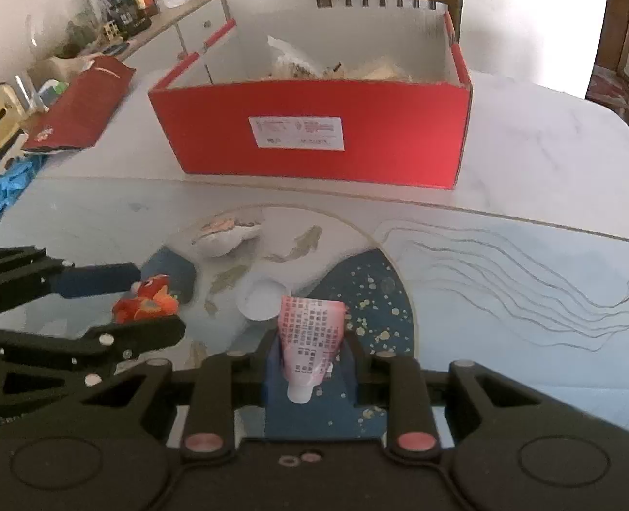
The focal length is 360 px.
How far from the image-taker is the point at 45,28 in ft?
2.00

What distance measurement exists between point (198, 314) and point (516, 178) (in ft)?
1.02

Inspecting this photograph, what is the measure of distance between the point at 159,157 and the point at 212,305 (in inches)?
9.22

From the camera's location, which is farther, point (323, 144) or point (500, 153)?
point (500, 153)

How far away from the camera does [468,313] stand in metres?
0.23

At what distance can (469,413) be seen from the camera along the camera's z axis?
6.9 centimetres

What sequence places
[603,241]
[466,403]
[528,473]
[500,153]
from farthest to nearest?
[500,153] → [603,241] → [466,403] → [528,473]

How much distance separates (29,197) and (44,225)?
0.367 ft

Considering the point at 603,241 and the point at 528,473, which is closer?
the point at 528,473

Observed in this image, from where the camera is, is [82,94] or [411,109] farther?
[82,94]

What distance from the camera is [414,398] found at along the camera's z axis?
73 millimetres

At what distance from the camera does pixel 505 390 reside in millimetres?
74

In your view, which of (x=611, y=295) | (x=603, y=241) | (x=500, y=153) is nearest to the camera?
(x=611, y=295)

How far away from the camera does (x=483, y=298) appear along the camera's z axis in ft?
0.78

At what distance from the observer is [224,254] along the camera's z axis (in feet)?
0.88

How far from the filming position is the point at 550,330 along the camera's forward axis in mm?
214

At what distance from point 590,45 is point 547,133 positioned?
3.047 ft

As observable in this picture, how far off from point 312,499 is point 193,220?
12.21 inches

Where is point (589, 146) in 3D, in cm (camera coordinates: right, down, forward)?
(32.5, -12.8, 32.0)

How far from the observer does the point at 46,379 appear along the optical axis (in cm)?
10.3

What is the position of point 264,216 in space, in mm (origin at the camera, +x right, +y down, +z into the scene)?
(-44, -34, 314)

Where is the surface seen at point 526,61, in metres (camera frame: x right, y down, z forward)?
(0.702, -0.639, 0.912)

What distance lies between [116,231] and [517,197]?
0.39 meters
